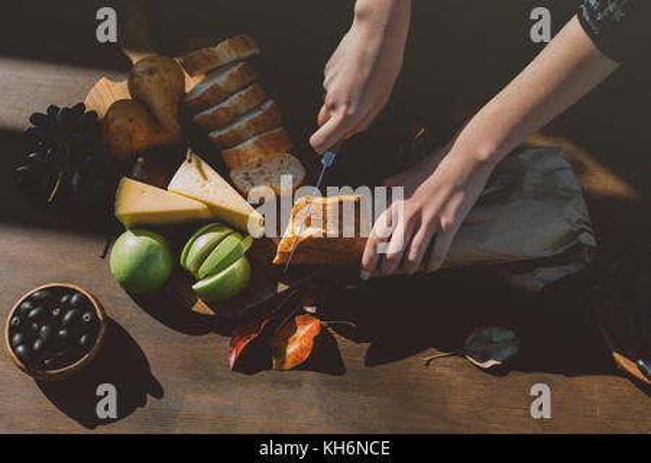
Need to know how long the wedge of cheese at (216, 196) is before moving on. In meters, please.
0.122
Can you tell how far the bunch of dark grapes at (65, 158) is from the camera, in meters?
0.798
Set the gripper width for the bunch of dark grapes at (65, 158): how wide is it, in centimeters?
10.8
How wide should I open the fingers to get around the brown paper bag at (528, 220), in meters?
0.155
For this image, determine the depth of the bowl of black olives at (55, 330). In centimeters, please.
74.2
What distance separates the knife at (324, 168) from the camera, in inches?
30.6
